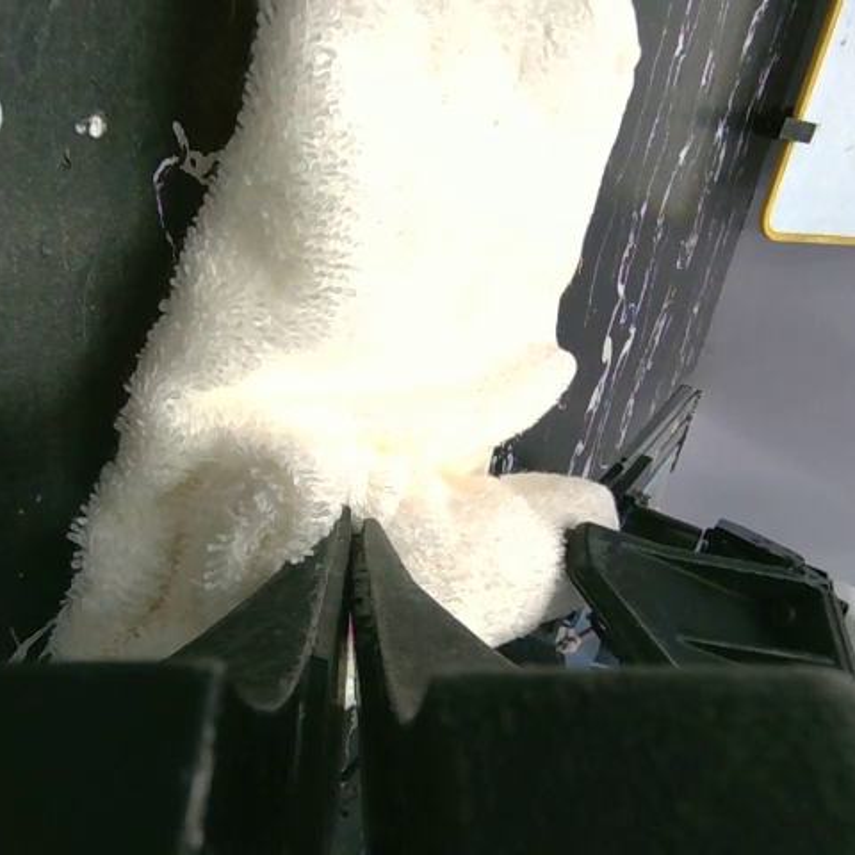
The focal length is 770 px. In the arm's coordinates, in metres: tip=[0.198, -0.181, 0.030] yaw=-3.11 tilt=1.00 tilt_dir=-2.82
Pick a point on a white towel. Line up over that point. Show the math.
White towel: at (351, 357)
Going straight down, the gripper lands at: (259, 490)
Error right in the picture: about 0.011 m
Error up in the picture: about 0.031 m
Picture right, in the arm's axes = (cos(yaw), sin(yaw)) = (cos(-3.11), sin(-3.11)) = (-1.000, -0.032)
Picture up, in the arm's axes = (-sin(yaw), cos(yaw)) = (0.032, -1.000)
Move = error right * picture right + error up * picture up = 0.011 * (-1.000, -0.032) + 0.031 * (0.032, -1.000) = (-0.010, -0.031) m
New position = tip + move = (0.198, -0.181) + (-0.010, -0.031) = (0.188, -0.212) m
Length of the move = sqrt((-0.010)^2 + (-0.031)^2) = 0.033 m
Already lined up (within 0.02 m)? 0.033 >= 0.02, so no
